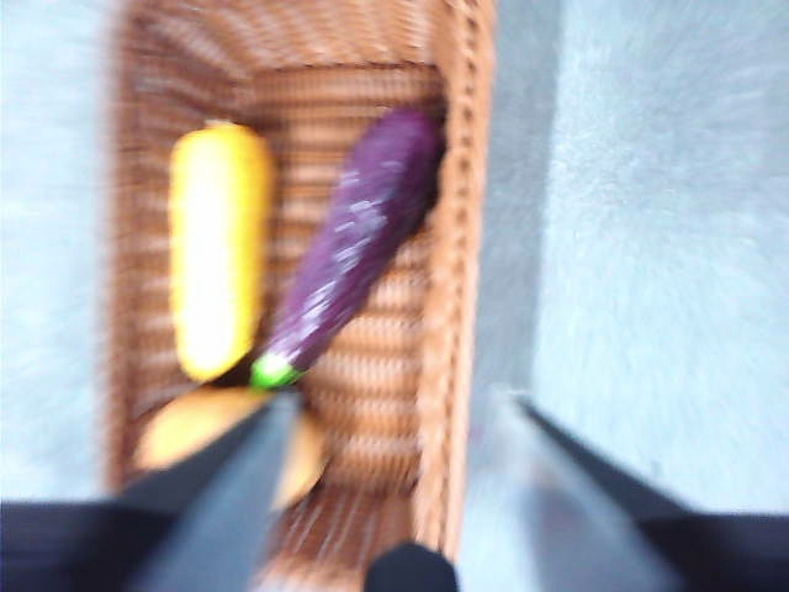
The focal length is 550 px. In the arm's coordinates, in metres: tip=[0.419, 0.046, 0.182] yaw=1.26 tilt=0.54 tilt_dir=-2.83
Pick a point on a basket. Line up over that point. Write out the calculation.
Basket: at (455, 247)
Going straight down, the gripper lands at: (507, 363)
Gap right in the picture ≈ -0.012 m
Gap up in the picture ≈ 0.053 m
Picture right, in the arm's axes = (cos(yaw), sin(yaw)) = (cos(1.26), sin(1.26)) = (0.306, 0.952)
Picture up, in the arm's axes = (-sin(yaw), cos(yaw)) = (-0.952, 0.306)
Move = gap right × picture right + gap up × picture up = -0.012 × (0.306, 0.952) + 0.053 × (-0.952, 0.306) = (-0.054, 0.005) m
Goal = tip + move = (0.419, 0.046) + (-0.054, 0.005) = (0.365, 0.051) m
Distance to move = √((-0.054)² + 0.005²) = 0.054 m
Already lined up (within 0.02 m)? 0.054 ≥ 0.02, so no
